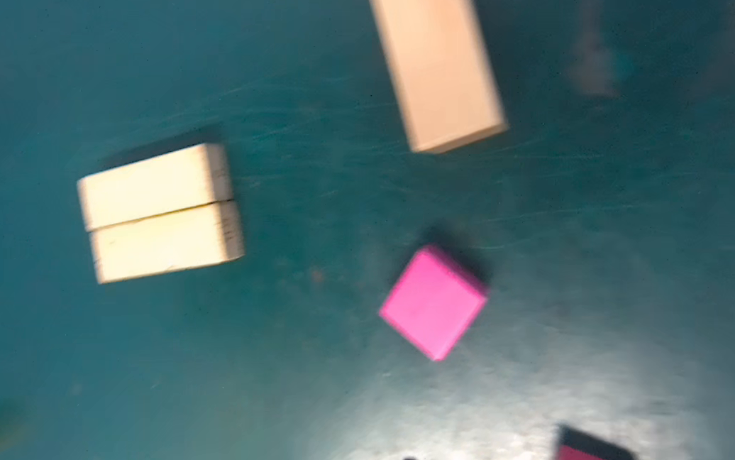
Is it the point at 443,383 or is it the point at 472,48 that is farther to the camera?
the point at 443,383

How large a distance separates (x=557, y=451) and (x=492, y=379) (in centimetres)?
3.5

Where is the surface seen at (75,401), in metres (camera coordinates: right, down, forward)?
(-0.165, 0.091, 0.279)

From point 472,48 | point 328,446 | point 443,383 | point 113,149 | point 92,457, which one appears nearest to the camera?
point 472,48

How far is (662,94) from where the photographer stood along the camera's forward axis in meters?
0.163

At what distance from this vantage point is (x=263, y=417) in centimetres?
23.4

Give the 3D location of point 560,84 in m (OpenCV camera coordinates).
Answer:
(0.072, -0.050, 0.174)

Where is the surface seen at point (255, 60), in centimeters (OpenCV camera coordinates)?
(-5.1, -7.2, 21.9)

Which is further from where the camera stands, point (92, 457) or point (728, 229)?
point (92, 457)

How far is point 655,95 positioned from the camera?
16.3 centimetres

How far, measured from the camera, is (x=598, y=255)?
0.174 meters

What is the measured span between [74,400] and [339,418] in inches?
6.49

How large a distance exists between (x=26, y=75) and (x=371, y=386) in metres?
0.246

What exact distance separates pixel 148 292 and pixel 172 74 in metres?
0.104

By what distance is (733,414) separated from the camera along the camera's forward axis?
163 mm

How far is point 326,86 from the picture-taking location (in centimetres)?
20.7

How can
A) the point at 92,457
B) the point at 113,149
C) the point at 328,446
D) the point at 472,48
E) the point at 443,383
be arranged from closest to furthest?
the point at 472,48 → the point at 443,383 → the point at 328,446 → the point at 113,149 → the point at 92,457

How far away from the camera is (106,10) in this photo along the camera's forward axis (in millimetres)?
247

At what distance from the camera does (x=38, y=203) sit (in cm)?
27.6

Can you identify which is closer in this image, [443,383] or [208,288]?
[443,383]

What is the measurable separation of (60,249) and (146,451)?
11.4cm

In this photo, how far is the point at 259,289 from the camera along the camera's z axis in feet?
0.749

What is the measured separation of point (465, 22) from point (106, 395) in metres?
0.257
